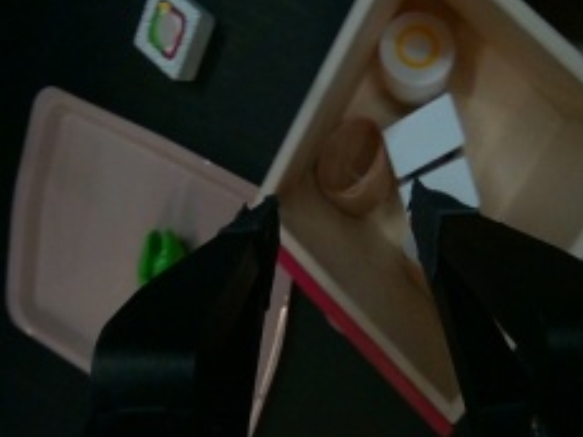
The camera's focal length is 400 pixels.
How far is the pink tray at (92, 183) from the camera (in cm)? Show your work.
Actual size ≈ 17.0 cm
Edge pixels: (47, 345), (152, 135)
Size in pixels = √((152 − 47)² + (345 − 135)²) = 235 px
Depth = focal length × actual size / size in pixels = 400 × 17.0 / 235 = 28.9 cm
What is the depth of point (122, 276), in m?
0.310
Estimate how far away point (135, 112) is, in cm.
29.7
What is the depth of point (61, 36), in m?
0.310
